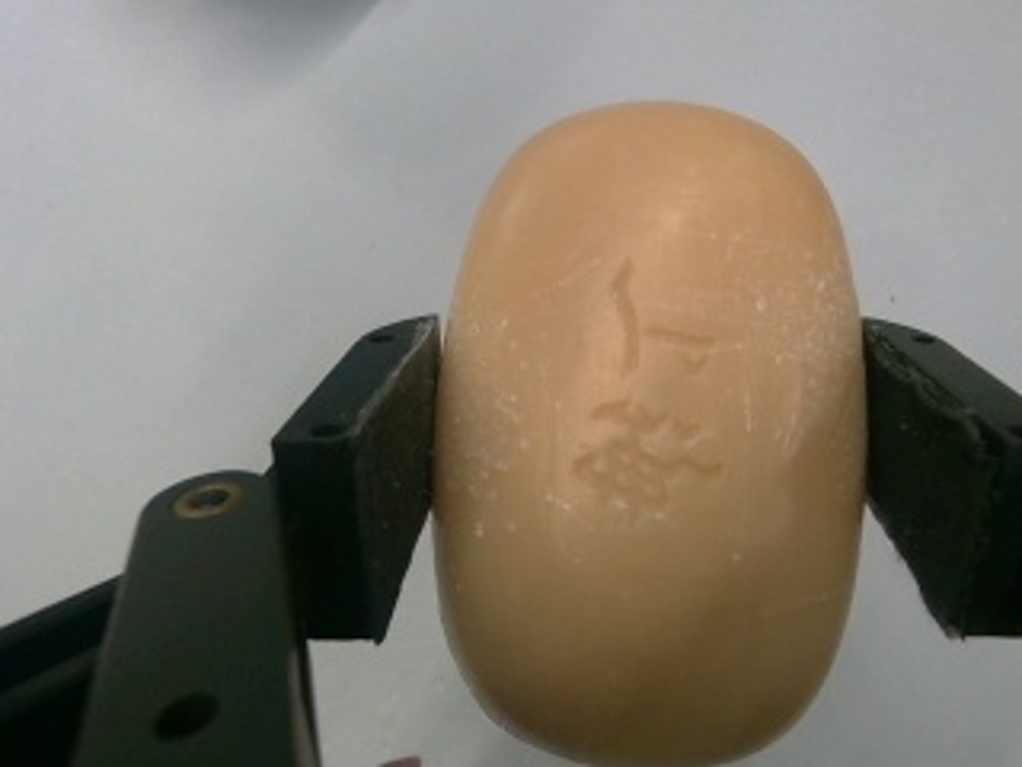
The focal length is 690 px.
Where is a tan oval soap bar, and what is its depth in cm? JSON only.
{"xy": [649, 410], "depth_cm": 7.7}
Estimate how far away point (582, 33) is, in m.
0.209
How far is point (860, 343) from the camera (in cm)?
9.3
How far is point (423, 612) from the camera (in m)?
0.172
